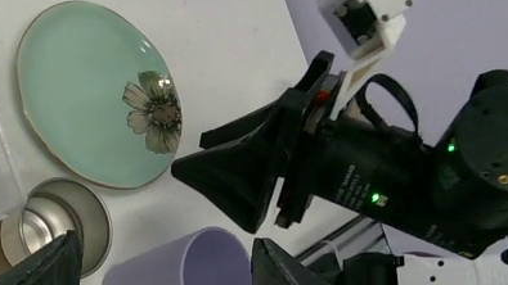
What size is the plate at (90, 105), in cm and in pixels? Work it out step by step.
Actual span ≈ 19.7 cm
Edges: (36, 18), (162, 172)
Apparent span = √((162 − 36)² + (172 − 18)²) = 199 px
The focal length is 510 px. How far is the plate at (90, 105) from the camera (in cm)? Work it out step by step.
Distance from the camera = focal length × actual span ÷ apparent span = 510 × 19.7 ÷ 199 = 50.5 cm
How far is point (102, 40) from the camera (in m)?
0.537
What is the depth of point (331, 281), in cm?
64.8
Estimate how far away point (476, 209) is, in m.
0.247
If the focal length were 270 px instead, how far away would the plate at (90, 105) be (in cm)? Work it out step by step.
Distance from the camera = focal length × actual span ÷ apparent span = 270 × 19.7 ÷ 199 = 26.7 cm
